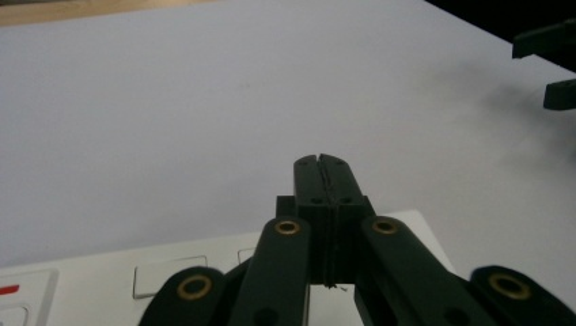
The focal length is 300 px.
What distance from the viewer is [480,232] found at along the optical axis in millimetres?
199

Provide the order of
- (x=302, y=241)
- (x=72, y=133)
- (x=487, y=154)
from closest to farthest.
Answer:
(x=302, y=241), (x=72, y=133), (x=487, y=154)

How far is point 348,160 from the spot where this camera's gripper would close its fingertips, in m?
0.117

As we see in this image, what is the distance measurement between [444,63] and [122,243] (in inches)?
15.23

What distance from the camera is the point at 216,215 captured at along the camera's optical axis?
176 millimetres

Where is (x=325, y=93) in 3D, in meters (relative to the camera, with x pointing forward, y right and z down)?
(0.278, 0.035, -0.066)

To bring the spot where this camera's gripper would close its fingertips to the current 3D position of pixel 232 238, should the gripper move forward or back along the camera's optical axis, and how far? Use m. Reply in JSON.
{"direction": "forward", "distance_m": 0.029}

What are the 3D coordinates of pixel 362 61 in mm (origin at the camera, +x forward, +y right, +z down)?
(331, 83, -114)

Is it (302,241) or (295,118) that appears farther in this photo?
(295,118)

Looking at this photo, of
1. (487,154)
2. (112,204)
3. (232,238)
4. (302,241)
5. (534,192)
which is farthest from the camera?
(487,154)

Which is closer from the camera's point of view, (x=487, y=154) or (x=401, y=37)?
(x=487, y=154)

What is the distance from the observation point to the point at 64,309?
0.112m

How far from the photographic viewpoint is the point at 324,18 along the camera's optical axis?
1.296 feet

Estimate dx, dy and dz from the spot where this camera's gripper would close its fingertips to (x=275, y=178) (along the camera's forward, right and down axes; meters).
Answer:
(0.089, -0.019, 0.003)

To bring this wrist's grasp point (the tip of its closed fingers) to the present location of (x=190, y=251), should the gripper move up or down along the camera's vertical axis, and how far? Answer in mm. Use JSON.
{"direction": "down", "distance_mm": 33}

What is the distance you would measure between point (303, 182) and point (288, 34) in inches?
11.98

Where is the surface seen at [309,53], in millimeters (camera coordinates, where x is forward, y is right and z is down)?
(325, 23, -121)

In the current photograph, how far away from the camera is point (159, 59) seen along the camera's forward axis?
27.5 centimetres

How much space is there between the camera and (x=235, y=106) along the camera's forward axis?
245mm

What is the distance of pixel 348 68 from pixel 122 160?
23.5cm

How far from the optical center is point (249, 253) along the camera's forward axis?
138 millimetres

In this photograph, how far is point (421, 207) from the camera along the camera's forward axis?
205mm

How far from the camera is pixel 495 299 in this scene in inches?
2.09

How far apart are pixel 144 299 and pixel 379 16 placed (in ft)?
1.498

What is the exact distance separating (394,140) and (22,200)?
257 millimetres

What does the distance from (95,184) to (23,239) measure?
4.3 cm

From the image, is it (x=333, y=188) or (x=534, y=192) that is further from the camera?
(x=534, y=192)
